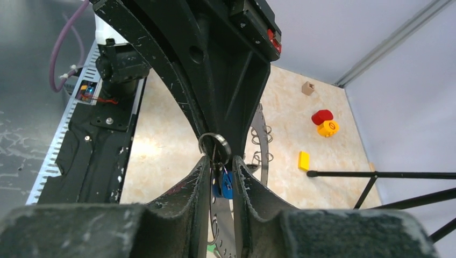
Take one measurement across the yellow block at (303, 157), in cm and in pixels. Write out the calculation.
Actual size ≈ 4.9 cm
Edge pixels: (303, 151), (303, 169)
Apparent size = 169 − 151 = 18 px
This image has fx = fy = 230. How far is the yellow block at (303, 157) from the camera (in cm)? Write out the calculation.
Distance from the camera = focal length × actual size ÷ apparent size = 230 × 4.9 ÷ 18 = 62.6 cm
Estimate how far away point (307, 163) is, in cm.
62.2
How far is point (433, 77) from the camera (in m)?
0.645
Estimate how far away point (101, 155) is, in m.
0.437
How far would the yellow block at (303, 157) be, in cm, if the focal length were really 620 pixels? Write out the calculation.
Distance from the camera = focal length × actual size ÷ apparent size = 620 × 4.9 ÷ 18 = 168.8 cm
